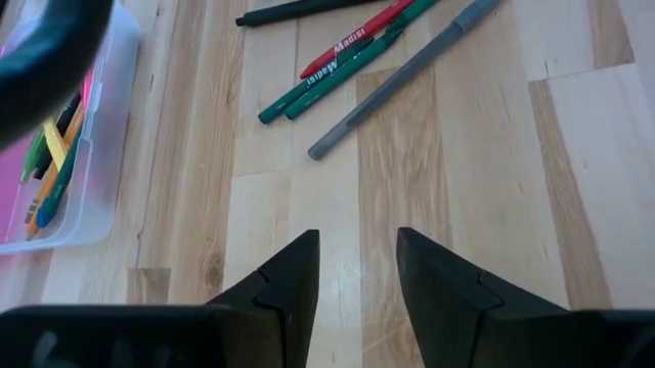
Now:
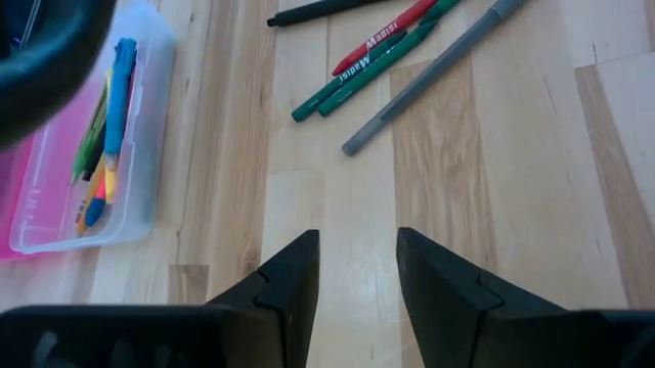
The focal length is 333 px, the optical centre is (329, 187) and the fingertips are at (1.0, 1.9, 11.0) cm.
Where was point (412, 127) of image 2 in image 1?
[377, 133]
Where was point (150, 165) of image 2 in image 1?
[110, 164]
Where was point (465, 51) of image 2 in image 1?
[429, 61]
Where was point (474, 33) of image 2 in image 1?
[438, 43]
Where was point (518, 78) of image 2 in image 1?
[477, 89]
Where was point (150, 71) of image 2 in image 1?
[111, 66]
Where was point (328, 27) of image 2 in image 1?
[297, 29]
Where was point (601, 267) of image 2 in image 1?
[547, 271]
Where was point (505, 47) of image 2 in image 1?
[465, 58]
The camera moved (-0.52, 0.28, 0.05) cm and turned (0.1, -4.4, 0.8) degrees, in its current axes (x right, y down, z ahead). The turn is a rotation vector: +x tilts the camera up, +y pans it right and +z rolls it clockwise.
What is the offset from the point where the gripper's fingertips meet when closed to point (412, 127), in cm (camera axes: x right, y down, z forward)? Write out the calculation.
Same point in image 1: (377, 133)
Lens distortion: small
With the camera's turn undone = (377, 133) rotated by (-0.1, 4.4, -0.8) degrees = (403, 132)
Parallax in x = 403 - 412 = -9 px, too small to triangulate
Depth by eye ~ 18.7 cm
Right of the camera = (x - centre x) * depth / focal length = (412 - 329) * 18.7 / 333 = 4.7 cm
Down from the camera = (y - centre y) * depth / focal length = (127 - 187) * 18.7 / 333 = -3.4 cm
From the fingertips = (right, down, depth) - fingertips = (4.7, -3.4, 18.7) - (1.0, 1.9, 11.0) = (3.7, -5.3, 7.7) cm
Would the fingertips close on that exact spot? no
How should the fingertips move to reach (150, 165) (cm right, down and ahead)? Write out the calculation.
Same point in image 1: (110, 164)
Lens distortion: small
With the camera's turn undone = (110, 164) rotated by (-0.1, 4.4, -0.8) degrees = (145, 168)
Parallax in x = 145 - 150 = -5 px, too small to triangulate
Depth by eye ~ 26.5 cm
Right of the camera = (x - centre x) * depth / focal length = (150 - 329) * 26.5 / 333 = -14.2 cm
Down from the camera = (y - centre y) * depth / focal length = (165 - 187) * 26.5 / 333 = -1.8 cm
From the fingertips = (right, down, depth) - fingertips = (-14.2, -1.8, 26.5) - (1.0, 1.9, 11.0) = (-15.2, -3.7, 15.5) cm
Would the fingertips close on that exact spot? no
